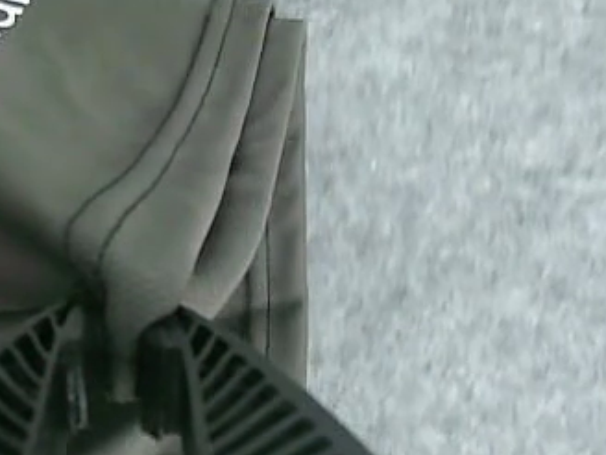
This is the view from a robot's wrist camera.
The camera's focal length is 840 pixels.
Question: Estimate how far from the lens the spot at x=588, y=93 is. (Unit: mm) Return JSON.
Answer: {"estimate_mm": 284}

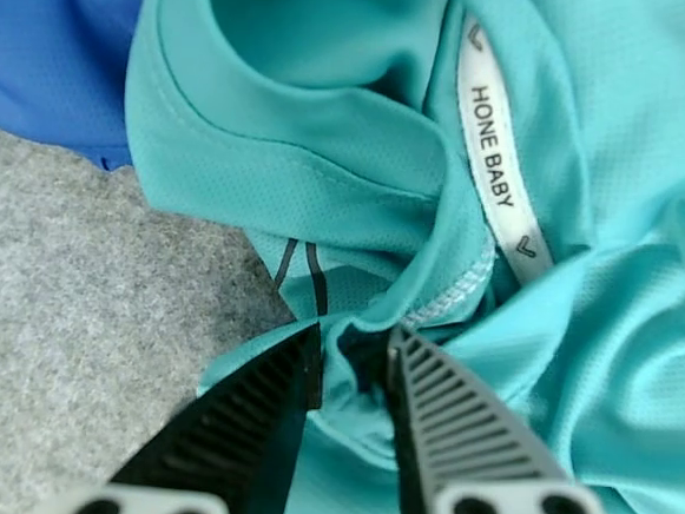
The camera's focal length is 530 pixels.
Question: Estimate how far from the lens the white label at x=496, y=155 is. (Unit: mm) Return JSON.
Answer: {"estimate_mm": 124}

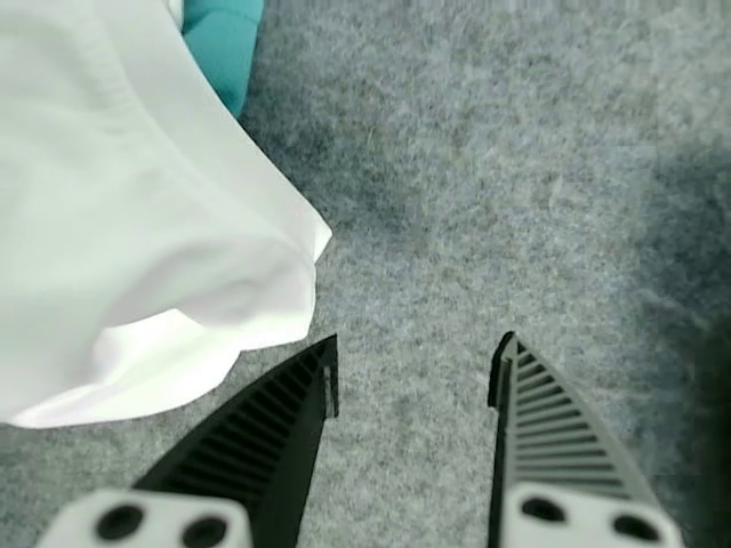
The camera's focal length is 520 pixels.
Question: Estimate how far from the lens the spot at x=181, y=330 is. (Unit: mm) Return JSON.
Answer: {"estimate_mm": 114}

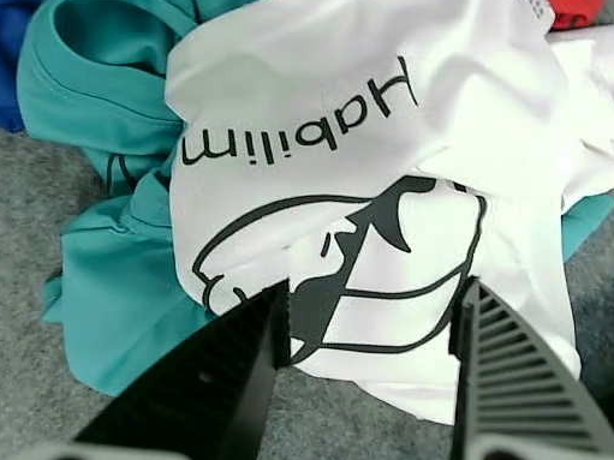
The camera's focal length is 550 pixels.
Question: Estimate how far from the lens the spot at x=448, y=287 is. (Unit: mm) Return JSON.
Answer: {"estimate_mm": 189}

